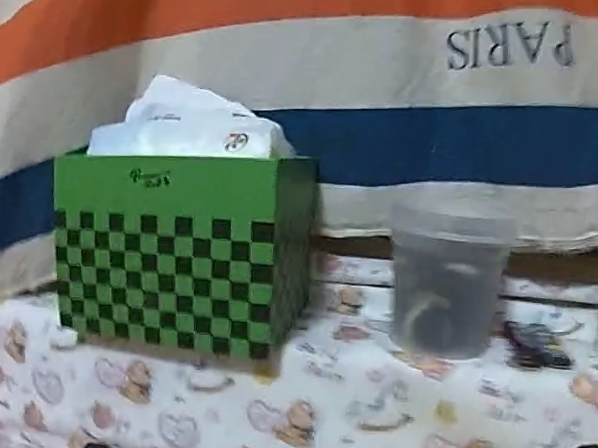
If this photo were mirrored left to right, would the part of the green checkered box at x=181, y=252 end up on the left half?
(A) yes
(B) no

B

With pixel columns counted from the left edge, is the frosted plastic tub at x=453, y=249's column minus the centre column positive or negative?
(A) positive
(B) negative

A

